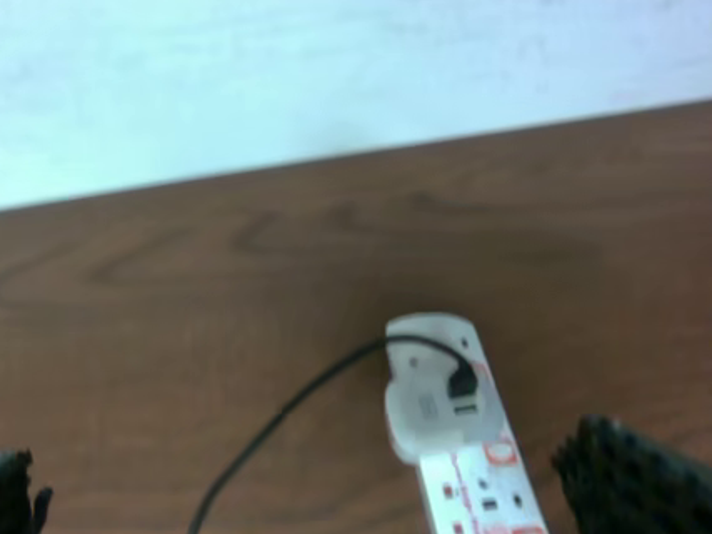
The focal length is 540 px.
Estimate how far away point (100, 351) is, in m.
0.455
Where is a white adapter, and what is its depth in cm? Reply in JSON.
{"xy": [451, 431], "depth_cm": 32.5}
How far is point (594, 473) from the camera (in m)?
0.083
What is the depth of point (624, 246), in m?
0.451
